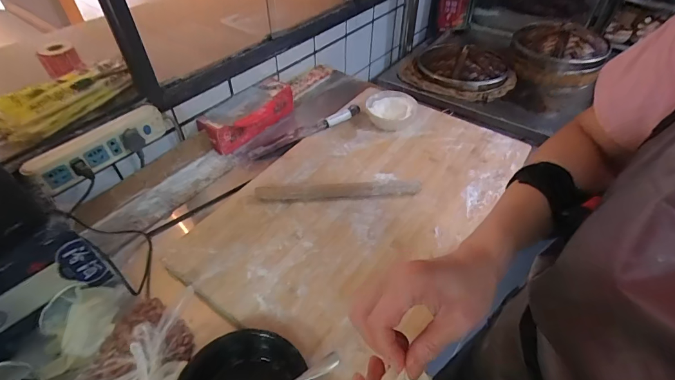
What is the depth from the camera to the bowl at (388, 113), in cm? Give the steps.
Opposite edges: (365, 108), (417, 108)
Actual span across the line of sight ≈ 12.3 cm
Span in the image = 417 - 365 = 52 px
Focal length ≈ 360 px
Depth = focal length * actual span / span in the image = 360 * 12.3 / 52 = 85.2 cm
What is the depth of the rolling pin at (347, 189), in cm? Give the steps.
Opposite edges: (254, 194), (421, 188)
Actual span across the line of sight ≈ 32.3 cm
Span in the image = sqrt((421 - 254)^2 + (194 - 188)^2) = 167 px
Depth = focal length * actual span / span in the image = 360 * 32.3 / 167 = 69.6 cm
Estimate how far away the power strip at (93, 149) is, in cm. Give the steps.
Opposite edges: (34, 181), (163, 117)
Actual span across the line of sight ≈ 24.4 cm
Span in the image = sqrt((163 - 34)^2 + (181 - 117)^2) = 144 px
Depth = focal length * actual span / span in the image = 360 * 24.4 / 144 = 61.0 cm
